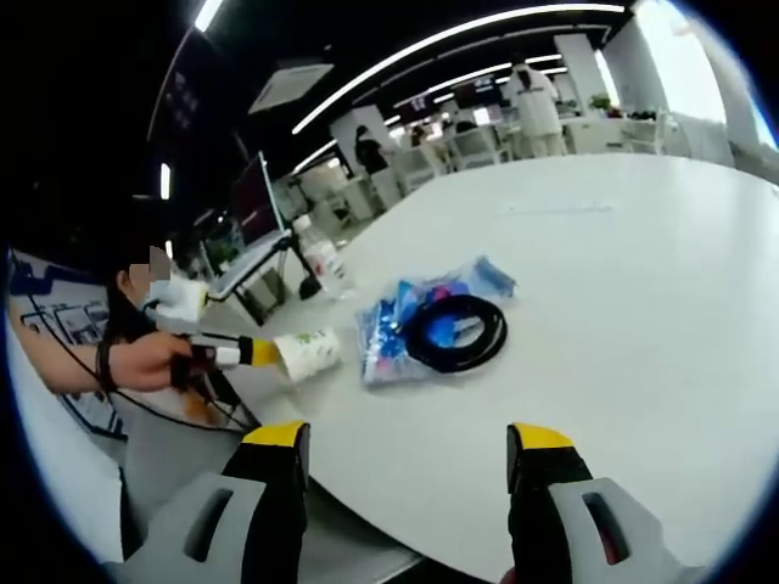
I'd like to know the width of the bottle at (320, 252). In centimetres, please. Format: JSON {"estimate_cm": 5.7}
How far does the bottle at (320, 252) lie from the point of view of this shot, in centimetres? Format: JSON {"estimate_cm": 44.4}
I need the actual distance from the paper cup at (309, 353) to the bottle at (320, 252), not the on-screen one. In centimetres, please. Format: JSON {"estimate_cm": 20.9}
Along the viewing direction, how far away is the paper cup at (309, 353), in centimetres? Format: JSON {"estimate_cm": 30.8}
